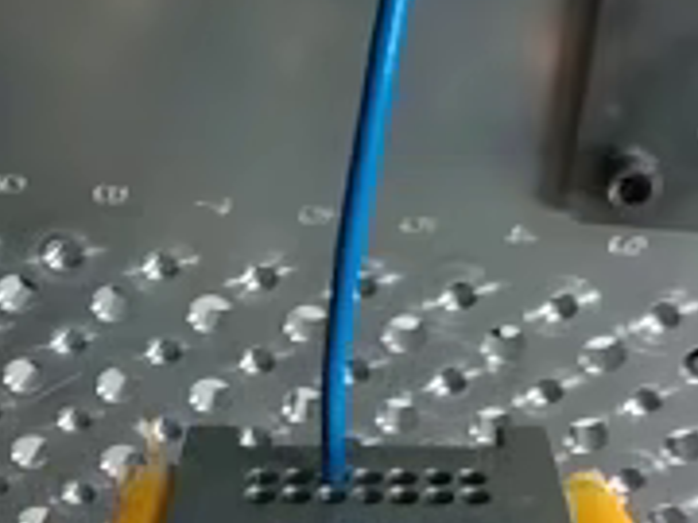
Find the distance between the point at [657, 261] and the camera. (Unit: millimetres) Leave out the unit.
224

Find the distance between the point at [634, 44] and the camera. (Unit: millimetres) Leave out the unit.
202

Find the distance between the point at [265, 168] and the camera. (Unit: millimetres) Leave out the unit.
223

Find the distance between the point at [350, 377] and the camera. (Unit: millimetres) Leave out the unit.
247

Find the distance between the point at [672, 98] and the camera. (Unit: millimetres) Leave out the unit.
205

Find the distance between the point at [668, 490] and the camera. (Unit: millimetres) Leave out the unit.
246

